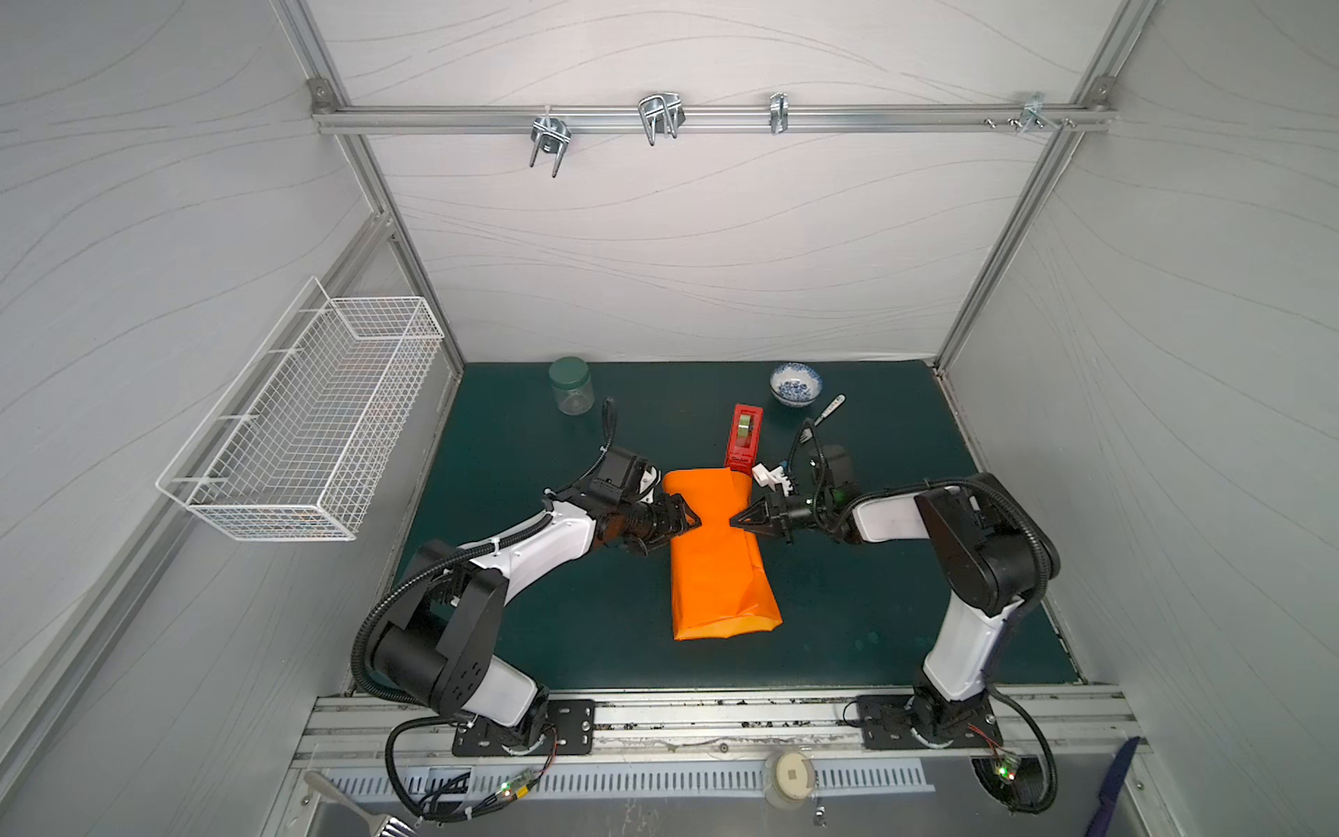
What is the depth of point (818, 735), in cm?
75.1
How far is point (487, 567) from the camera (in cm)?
47.7
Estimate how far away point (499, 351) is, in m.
1.234
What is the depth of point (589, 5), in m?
0.738
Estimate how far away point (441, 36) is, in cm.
77.0
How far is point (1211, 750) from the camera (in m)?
0.655
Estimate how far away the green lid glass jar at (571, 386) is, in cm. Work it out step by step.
Edges: (571, 357), (571, 416)
Actual size ≈ 13.7 cm
Size in pixels = 416 - 357 = 59 px
Focal length ≈ 510 px
Distance from the camera = focal length · actual size / size in pixels = 510 · 13.7 / 59 = 118.4 cm
